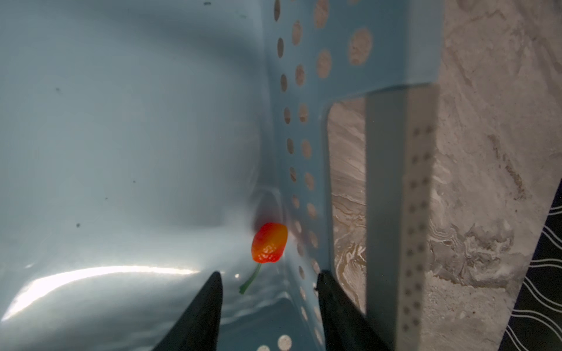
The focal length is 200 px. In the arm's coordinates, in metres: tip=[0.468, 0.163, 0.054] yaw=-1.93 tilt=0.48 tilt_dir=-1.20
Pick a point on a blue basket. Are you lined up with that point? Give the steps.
Blue basket: pixel (164, 104)
Going straight down, the gripper lands at: (259, 255)
Offset right in the picture ≈ -0.047 m
Offset up in the picture ≈ 0.082 m
Picture right, in the arm's axes = (cos(yaw), sin(yaw)) = (cos(-1.93), sin(-1.93)) = (-0.352, -0.936)
Picture up, in the arm's axes = (-sin(yaw), cos(yaw)) = (0.936, -0.352)
Move = offset right * picture right + offset up * picture up = -0.047 * (-0.352, -0.936) + 0.082 * (0.936, -0.352) = (0.093, 0.015) m
New position = tip + move = (0.468, 0.163) + (0.093, 0.015) = (0.561, 0.178) m
Length of the move = sqrt(0.093^2 + 0.015^2) = 0.094 m
Lined up (within 0.02 m)? 0.094 >= 0.02, so no
